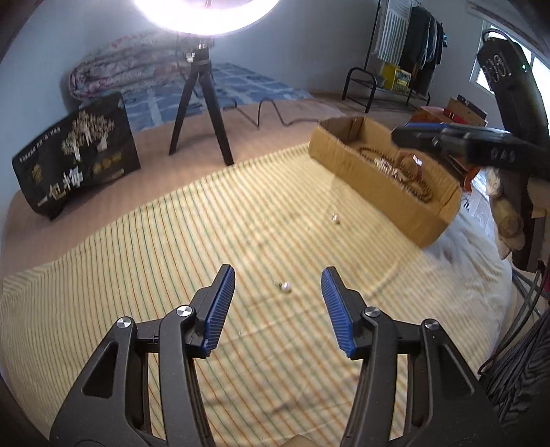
(1) Is the spot at x=327, y=374 or the striped cloth near x=172, y=275 the nearer one?
Solution: The spot at x=327, y=374.
(2) Where along the depth axis is the cardboard box near x=361, y=179, counting from the camera?
Solution: 11.3 inches.
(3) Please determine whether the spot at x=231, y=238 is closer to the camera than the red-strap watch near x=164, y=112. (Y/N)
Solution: I can't answer that: there isn't a red-strap watch in the photo.
